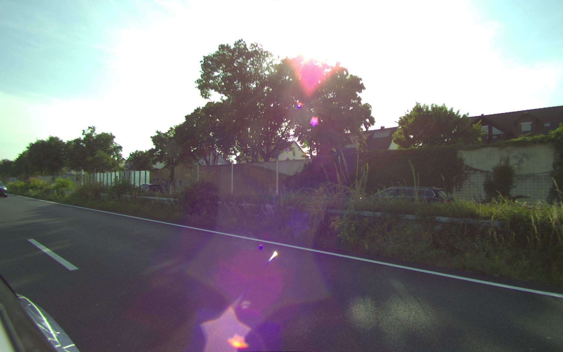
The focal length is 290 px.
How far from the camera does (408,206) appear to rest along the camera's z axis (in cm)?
628

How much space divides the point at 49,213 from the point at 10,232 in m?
6.12

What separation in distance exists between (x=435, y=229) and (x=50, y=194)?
30.3 m

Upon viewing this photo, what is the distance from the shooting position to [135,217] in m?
12.3

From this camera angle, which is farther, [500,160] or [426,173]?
[426,173]

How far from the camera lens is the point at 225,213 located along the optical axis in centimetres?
996

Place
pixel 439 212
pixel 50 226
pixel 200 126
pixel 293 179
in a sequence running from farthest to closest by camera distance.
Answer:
pixel 200 126, pixel 293 179, pixel 50 226, pixel 439 212

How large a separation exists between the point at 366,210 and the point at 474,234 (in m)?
2.20

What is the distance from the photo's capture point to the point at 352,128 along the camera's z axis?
78.6 feet

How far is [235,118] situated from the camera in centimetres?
3057

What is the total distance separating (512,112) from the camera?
115 ft

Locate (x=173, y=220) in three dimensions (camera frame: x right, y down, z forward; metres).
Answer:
(-3.85, 1.63, 10.90)

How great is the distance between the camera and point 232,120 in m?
31.8

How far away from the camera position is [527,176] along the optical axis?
14305 millimetres

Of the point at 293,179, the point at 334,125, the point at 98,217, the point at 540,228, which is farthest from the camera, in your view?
the point at 334,125

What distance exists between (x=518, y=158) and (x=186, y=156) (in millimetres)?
34722

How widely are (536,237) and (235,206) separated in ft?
24.7

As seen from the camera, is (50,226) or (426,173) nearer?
(50,226)

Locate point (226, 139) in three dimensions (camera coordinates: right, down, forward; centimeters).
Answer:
(-595, -405, 3434)

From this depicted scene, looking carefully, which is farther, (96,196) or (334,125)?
(334,125)

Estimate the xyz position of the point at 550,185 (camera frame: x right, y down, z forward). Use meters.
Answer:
(12.86, 0.50, 13.74)

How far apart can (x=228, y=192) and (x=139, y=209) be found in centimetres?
527

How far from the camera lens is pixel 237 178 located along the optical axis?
28532 mm
